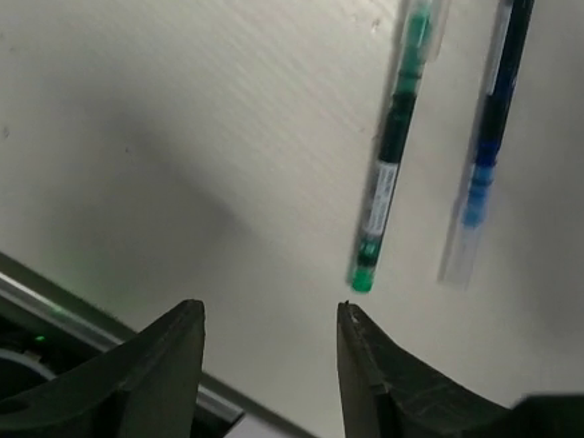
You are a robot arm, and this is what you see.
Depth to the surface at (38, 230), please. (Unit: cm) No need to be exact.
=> 21 cm or so.
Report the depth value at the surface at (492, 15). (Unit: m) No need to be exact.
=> Looks like 0.20 m.
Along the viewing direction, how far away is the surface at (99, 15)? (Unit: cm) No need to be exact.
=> Somewhere near 18 cm.
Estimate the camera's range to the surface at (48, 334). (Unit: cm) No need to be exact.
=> I'd estimate 23 cm.
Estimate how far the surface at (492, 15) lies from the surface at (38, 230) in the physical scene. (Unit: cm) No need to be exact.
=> Around 19 cm, point to point.
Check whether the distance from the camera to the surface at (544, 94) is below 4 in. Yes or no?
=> no
